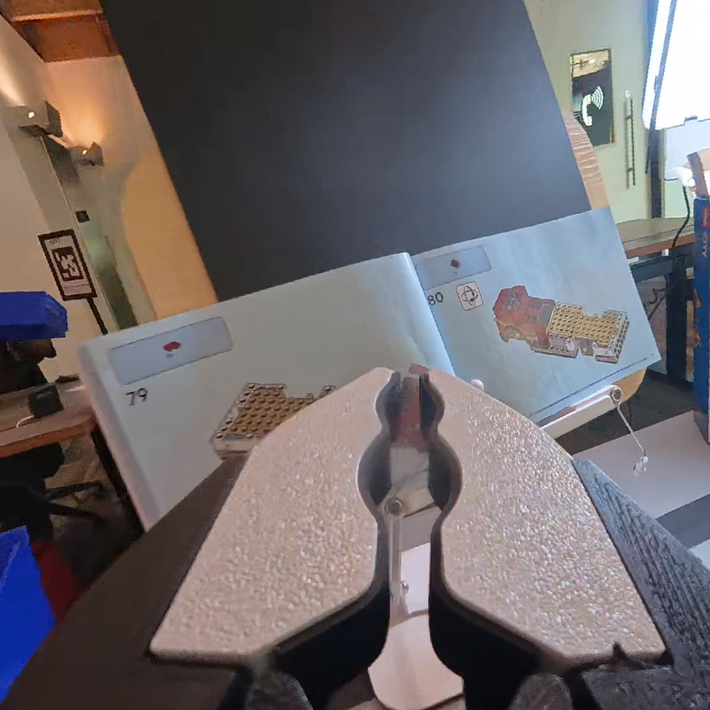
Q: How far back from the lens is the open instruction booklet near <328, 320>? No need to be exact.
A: about 11 in
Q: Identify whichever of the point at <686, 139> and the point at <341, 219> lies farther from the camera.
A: the point at <686, 139>
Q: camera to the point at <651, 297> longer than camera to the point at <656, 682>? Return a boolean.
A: true
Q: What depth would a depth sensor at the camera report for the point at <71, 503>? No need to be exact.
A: about 107 in
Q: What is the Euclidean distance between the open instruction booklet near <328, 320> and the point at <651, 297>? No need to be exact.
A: about 133 in
